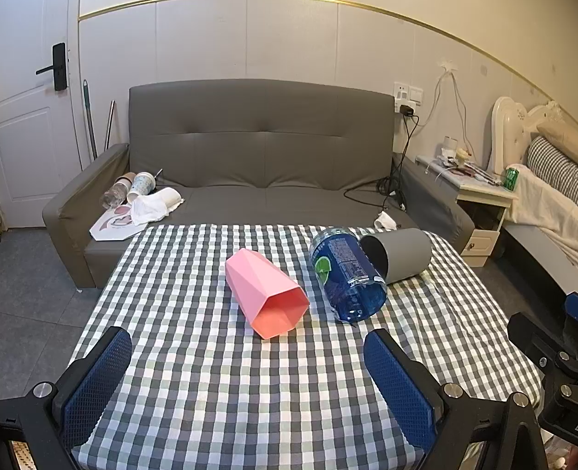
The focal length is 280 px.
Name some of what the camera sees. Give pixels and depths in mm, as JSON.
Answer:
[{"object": "grey sofa", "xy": [262, 164], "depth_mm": 1145}, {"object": "grey cup", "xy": [398, 254], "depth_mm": 351}, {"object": "pink faceted cup", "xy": [265, 298], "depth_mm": 258}, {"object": "label", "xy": [348, 277], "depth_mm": 293}, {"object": "checked table", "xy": [248, 395], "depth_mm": 225}]

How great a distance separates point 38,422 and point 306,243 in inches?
16.67

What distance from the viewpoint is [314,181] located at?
1.199 m

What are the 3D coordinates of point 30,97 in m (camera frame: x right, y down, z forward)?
(-1.303, -0.765, 0.882)

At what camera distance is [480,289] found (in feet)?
1.285

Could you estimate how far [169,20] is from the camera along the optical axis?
89.2 cm

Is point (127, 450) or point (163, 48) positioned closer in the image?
point (127, 450)

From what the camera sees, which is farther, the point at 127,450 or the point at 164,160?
the point at 164,160

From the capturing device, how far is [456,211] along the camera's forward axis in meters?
0.856

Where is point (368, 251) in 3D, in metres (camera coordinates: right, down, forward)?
(0.112, 0.022, 0.389)

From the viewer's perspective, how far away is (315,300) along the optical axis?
34.4 centimetres

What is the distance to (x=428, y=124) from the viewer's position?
4.224 ft

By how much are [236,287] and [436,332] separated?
256 mm

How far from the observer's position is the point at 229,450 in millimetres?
176

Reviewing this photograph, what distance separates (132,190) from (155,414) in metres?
0.924

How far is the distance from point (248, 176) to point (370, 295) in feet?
3.093

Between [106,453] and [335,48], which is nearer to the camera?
[106,453]

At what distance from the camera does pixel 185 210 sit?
0.933 meters
